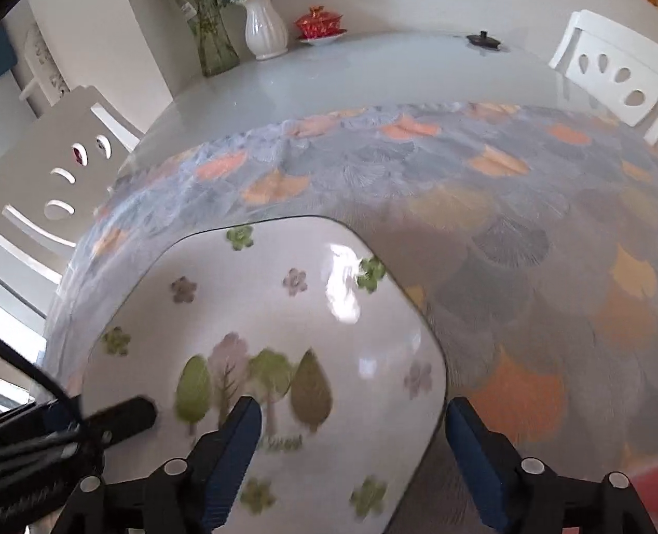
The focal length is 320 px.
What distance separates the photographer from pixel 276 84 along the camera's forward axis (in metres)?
0.447

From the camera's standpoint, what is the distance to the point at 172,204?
0.283 meters

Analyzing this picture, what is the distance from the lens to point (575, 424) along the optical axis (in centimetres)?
11.0

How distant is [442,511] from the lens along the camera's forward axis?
0.338 ft

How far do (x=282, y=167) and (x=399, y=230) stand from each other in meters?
0.130

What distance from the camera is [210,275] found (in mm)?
182

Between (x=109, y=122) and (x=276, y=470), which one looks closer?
(x=276, y=470)

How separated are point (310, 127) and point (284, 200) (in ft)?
0.405

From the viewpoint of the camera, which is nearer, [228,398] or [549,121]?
[228,398]

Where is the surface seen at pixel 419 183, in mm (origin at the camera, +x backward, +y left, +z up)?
(-231, -67, 65)

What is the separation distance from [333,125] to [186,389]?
0.908ft

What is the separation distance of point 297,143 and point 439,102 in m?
0.172

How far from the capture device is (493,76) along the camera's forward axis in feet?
1.265

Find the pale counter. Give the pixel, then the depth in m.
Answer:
[372,72], 0.420 m

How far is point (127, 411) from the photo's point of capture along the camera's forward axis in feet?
0.420

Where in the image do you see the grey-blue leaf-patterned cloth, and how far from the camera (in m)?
[528,222], 0.191 m

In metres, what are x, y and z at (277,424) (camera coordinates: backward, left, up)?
(-0.142, 0.026, -0.076)

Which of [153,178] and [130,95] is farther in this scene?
[130,95]

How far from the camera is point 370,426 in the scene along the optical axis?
13.3cm
